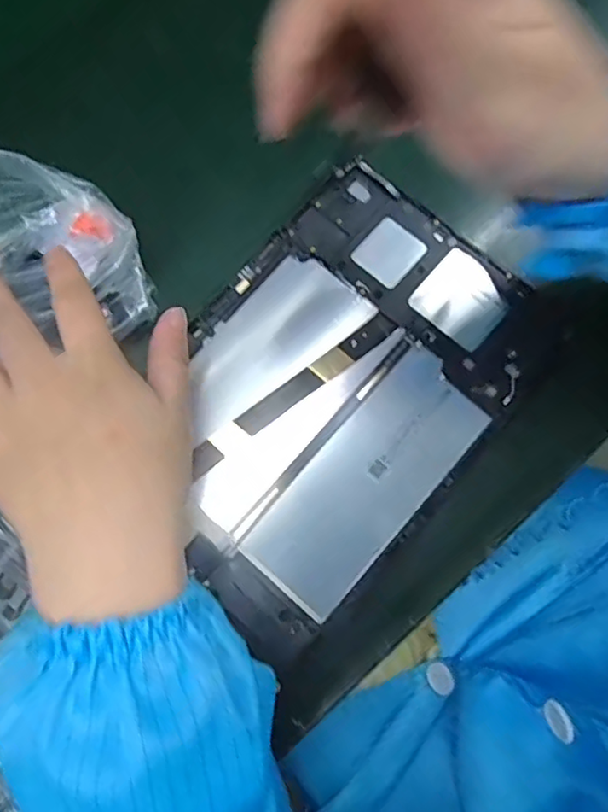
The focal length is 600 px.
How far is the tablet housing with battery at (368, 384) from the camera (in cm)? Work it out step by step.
Edge pixels: (479, 249), (191, 567)
Actual span: about 21.3 cm
Span in the image = sqrt((479 - 191)^2 + (567 - 249)^2) = 429 px
Distance = focal length * actual span / span in the image = 600 * 21.3 / 429 = 29.8 cm
